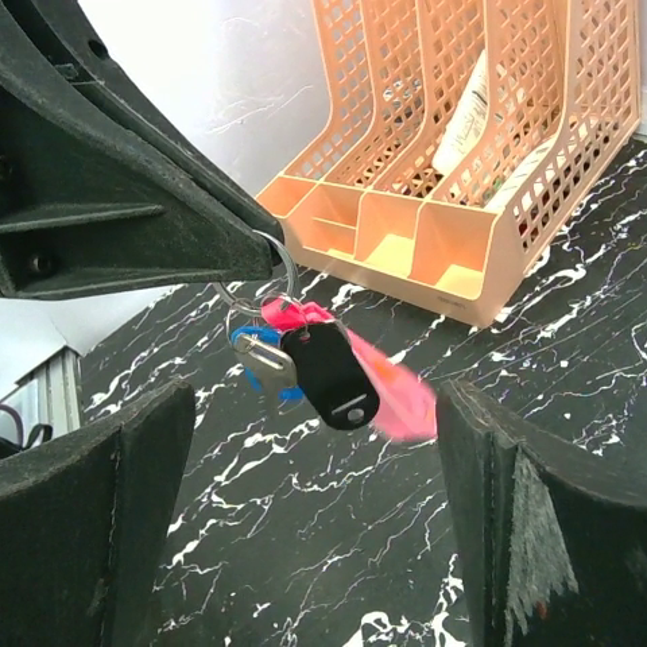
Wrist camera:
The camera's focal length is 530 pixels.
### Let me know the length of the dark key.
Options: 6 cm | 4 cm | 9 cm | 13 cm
4 cm

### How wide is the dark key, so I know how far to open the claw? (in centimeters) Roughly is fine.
2 cm

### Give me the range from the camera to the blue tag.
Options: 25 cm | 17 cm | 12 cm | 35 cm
17 cm

